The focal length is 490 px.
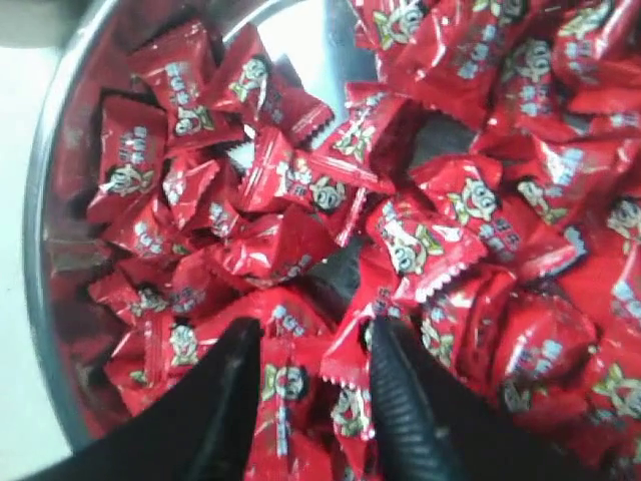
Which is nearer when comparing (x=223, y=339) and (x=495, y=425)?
(x=495, y=425)

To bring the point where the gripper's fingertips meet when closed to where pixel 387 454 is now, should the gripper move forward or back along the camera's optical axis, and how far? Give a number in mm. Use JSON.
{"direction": "back", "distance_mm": 19}

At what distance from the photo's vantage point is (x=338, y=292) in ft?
0.563

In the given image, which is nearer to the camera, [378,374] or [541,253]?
[378,374]

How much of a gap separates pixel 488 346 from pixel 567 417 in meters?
0.027

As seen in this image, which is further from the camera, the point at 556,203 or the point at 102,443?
the point at 556,203

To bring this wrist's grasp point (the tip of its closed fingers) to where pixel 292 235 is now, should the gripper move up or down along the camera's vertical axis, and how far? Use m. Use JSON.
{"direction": "up", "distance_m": 0.027}

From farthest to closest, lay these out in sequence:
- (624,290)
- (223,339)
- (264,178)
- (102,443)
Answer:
(264,178) → (624,290) → (223,339) → (102,443)

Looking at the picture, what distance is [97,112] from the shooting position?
174 mm

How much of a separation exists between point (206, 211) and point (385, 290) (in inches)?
2.65

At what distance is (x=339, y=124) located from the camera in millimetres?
168

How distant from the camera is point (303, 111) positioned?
6.66 inches

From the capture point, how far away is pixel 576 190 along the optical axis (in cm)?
12.6

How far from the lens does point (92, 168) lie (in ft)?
0.590

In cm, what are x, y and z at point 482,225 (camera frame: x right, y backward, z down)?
(4.7, -14.1, 0.2)

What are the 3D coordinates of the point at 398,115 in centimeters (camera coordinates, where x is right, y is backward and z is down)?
(2.3, -14.6, -3.1)

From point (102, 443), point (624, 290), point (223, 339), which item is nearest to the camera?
point (102, 443)

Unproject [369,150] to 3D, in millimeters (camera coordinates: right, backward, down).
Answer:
(15, -145, -20)

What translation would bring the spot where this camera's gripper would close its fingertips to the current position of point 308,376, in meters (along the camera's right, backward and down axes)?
(-0.003, -0.031, 0.016)

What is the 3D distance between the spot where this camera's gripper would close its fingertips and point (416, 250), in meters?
0.044

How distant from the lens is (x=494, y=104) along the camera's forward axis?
140 millimetres

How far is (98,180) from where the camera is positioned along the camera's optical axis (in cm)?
18.1

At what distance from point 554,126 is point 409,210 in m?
0.045

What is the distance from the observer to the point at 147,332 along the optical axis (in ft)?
0.581

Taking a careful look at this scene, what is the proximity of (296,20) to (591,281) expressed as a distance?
124mm

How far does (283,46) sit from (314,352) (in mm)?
104

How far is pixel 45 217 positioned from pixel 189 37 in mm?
80
